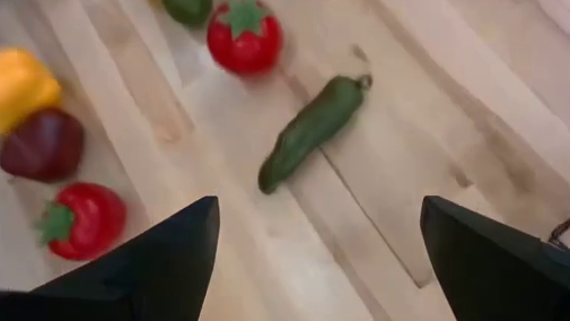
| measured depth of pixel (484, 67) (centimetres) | 31.4 |
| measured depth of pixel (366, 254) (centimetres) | 31.2 |
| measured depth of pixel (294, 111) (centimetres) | 35.0 |
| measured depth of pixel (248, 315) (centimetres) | 32.6 |
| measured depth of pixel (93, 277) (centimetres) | 6.3 |
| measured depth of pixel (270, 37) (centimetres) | 31.2 |
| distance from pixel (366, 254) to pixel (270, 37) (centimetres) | 20.1 |
